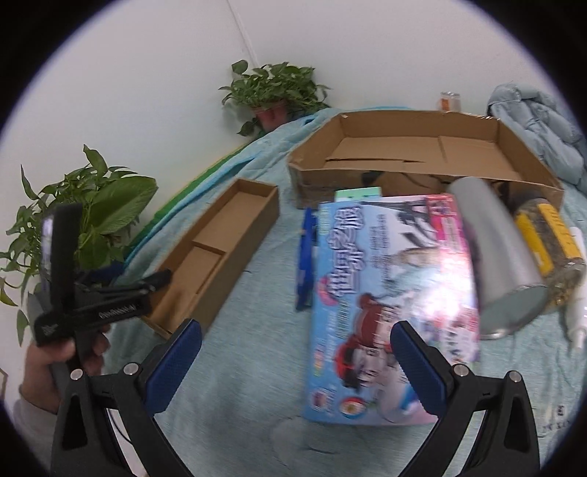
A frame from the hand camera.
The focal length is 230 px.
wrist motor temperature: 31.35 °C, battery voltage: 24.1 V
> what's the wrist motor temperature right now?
the wrist motor is at 31.35 °C.
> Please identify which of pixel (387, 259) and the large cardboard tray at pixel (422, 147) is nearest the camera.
pixel (387, 259)
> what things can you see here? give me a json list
["cardboard trays", "illustrated box", "grey cylinder", "green leafy plants", "patterned bed cover", "hand holding a black device", "gripper fingers"]
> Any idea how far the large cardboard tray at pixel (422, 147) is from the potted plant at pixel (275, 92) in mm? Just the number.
599
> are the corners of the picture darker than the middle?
yes, the corners fade to black while the middle is bright.
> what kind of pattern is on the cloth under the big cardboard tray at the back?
a colorful pattern with purple and yellow
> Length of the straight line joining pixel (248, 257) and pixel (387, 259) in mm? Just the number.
192
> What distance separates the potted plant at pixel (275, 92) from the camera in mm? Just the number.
694
